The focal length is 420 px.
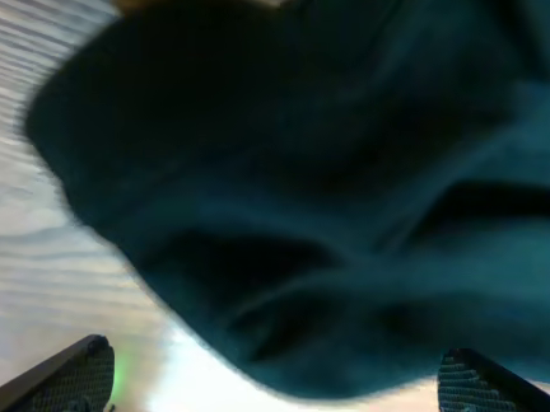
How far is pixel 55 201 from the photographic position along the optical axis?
0.138 meters

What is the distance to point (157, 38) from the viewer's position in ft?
0.325

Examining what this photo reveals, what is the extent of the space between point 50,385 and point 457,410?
0.080 metres

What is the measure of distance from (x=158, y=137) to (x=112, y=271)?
0.239ft

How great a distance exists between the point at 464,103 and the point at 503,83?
10 millimetres

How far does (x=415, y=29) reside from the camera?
3.69 inches

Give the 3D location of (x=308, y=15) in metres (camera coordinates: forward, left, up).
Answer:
(0.094, -0.008, 0.043)

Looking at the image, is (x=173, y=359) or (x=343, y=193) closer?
(x=343, y=193)

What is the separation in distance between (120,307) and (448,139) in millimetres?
145

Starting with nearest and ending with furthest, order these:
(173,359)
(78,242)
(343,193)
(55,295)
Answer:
1. (343,193)
2. (78,242)
3. (55,295)
4. (173,359)

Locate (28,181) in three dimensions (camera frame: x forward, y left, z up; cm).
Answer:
(13.2, 7.9, 0.8)

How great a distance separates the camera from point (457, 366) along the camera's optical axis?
8.6 cm

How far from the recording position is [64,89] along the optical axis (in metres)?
0.108

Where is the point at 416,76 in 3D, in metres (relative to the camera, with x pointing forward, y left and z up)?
(0.103, -0.035, 0.032)

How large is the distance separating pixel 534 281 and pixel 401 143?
88 millimetres

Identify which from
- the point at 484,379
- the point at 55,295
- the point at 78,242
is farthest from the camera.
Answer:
the point at 55,295

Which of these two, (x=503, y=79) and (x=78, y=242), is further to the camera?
(x=78, y=242)

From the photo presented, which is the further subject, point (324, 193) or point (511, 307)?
point (511, 307)

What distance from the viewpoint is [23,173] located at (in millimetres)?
130

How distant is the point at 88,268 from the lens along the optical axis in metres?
0.161

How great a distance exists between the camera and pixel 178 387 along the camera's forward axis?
22.6 cm

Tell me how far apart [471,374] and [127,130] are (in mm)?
100

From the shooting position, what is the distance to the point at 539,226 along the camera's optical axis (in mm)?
135
